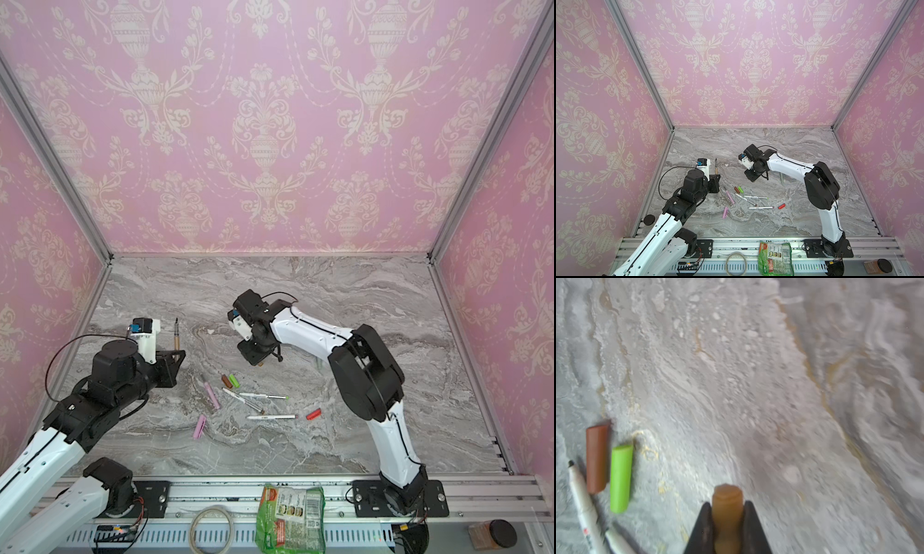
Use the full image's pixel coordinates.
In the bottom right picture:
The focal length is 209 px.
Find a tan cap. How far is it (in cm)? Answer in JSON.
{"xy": [727, 495], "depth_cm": 8.0}
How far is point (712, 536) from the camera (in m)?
0.08
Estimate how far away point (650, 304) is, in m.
0.12
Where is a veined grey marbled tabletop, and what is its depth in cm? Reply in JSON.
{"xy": [750, 342], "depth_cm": 12.0}
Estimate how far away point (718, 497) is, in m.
0.08
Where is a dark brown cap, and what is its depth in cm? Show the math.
Position in the image: (596, 458)
Edges: (597, 425), (597, 492)
Apparent size = 492 - 425 = 67 px
True size ≈ 4.2 cm
Distance from the camera = focal length * true size / apparent size = 209 * 4.2 / 67 = 13.1 cm
